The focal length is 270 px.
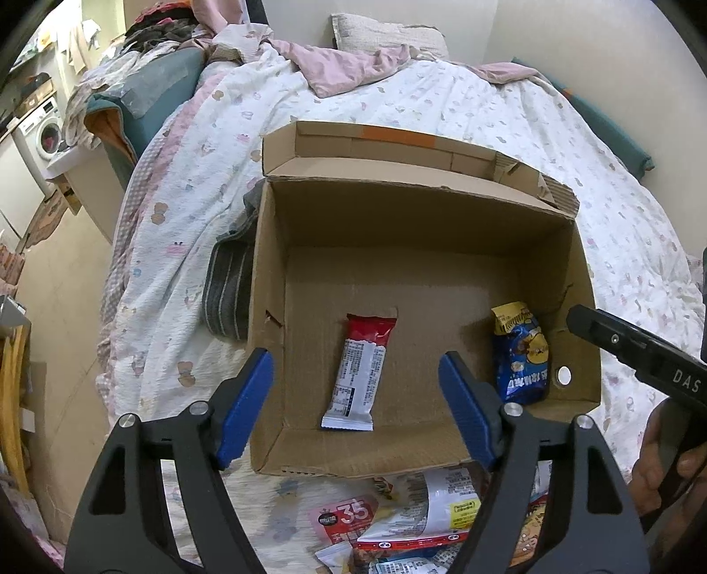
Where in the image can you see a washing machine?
(44,128)

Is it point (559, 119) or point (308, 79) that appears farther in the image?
point (559, 119)

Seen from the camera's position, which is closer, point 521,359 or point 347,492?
point 347,492

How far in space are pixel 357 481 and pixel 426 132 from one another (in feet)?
1.846

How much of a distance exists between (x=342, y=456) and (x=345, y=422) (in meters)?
0.061

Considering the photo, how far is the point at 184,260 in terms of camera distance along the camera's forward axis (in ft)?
0.898

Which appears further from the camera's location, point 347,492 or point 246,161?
point 246,161

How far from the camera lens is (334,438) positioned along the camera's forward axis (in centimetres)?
19.0

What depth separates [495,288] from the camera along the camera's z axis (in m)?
0.275

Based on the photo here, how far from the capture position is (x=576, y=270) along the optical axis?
198 mm

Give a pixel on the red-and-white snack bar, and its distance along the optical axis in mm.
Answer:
[360,375], 219 mm

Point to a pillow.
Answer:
(388, 30)

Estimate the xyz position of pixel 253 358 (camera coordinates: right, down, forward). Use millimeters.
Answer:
(-40, 30, 100)

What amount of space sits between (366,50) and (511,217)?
1.252m

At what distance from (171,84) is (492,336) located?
0.637m

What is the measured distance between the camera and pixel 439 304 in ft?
0.859

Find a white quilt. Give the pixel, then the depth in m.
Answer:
[463, 102], 0.569 m

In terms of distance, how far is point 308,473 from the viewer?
12.1 cm

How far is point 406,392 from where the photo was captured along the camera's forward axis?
22.8 centimetres

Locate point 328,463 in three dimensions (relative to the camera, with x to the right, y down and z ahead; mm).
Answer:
(-16, 108, 137)

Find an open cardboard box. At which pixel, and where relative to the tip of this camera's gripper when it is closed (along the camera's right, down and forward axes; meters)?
[420, 247], offset (0.066, -0.072, 0.140)

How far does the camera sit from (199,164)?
0.302m
